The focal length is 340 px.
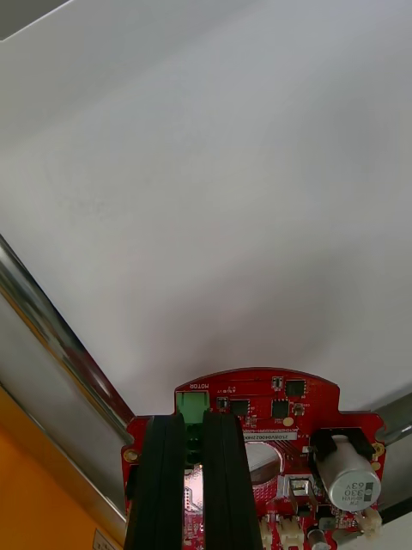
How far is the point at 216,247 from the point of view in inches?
5.37

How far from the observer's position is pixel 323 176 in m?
0.131

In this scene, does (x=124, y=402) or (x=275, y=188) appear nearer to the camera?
(x=275, y=188)

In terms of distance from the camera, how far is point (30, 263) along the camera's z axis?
0.132 meters

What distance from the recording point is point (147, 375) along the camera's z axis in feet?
0.498

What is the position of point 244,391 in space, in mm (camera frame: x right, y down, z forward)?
(16, 44, 117)

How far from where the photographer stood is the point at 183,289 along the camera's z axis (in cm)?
14.0

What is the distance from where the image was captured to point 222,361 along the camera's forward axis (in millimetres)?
153

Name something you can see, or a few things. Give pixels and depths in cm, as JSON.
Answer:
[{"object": "board", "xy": [283, 421], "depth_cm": 11.9}]

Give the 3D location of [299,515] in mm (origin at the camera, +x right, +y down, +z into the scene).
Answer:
(37, 90, 121)

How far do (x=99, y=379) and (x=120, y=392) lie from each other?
0.038 ft

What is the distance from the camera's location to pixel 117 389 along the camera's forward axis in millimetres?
152

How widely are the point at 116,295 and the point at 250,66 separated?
0.099 m

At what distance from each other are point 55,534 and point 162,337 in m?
0.096

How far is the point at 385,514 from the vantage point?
0.151 metres

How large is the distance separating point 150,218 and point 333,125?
0.077 m

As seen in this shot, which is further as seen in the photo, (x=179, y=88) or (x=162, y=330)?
(x=162, y=330)
